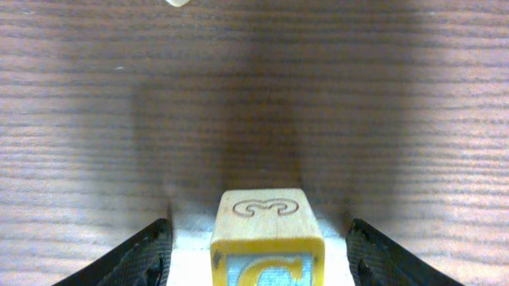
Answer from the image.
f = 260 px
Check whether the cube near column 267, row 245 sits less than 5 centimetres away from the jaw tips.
Yes
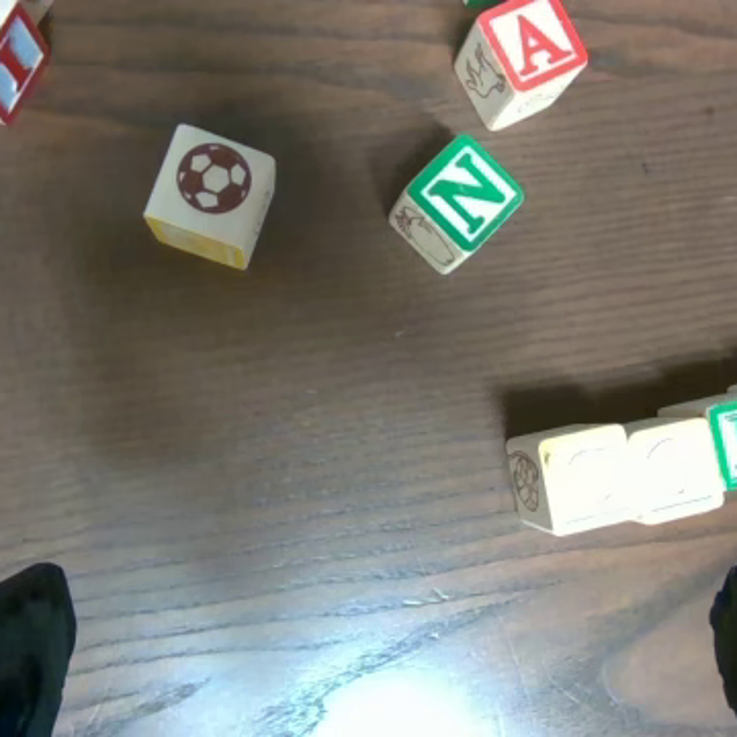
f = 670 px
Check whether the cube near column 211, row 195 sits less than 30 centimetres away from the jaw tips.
Yes
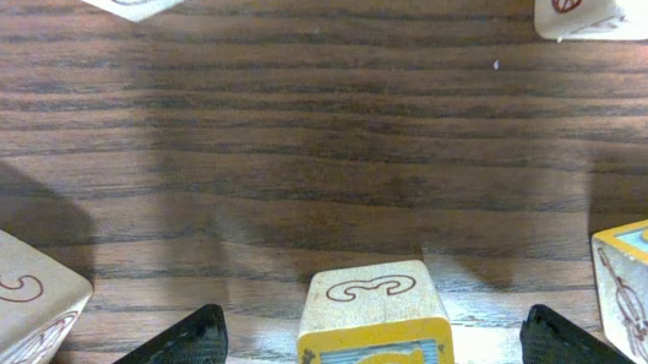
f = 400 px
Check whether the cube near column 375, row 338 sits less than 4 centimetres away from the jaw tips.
Yes
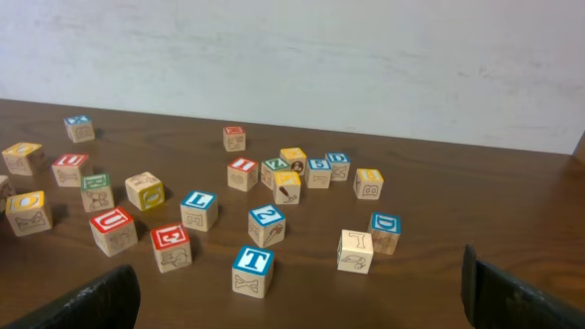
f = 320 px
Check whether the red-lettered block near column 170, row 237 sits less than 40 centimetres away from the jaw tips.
Yes
